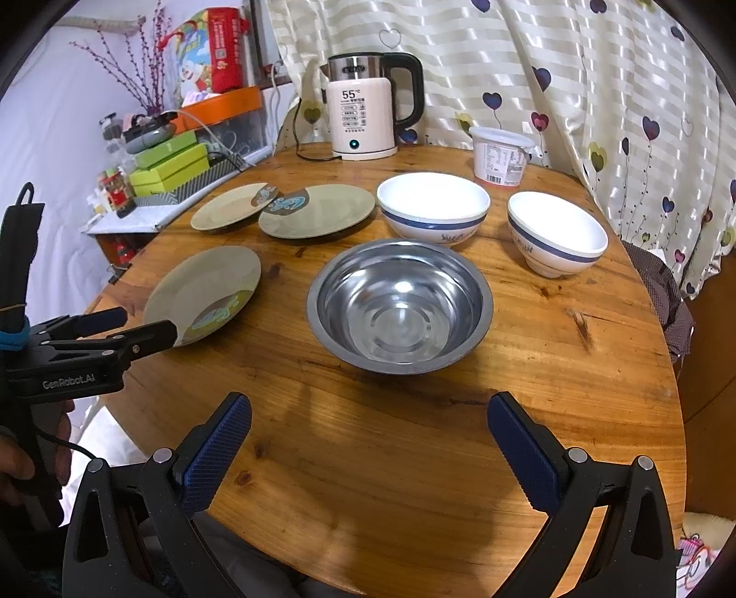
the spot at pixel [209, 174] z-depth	55.0 cm
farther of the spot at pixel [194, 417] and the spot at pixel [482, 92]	the spot at pixel [482, 92]
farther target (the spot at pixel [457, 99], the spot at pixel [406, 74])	the spot at pixel [457, 99]
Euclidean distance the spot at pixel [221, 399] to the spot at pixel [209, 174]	60.6 cm
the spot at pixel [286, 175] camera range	50.1 cm
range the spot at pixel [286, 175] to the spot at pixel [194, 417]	48.2 cm
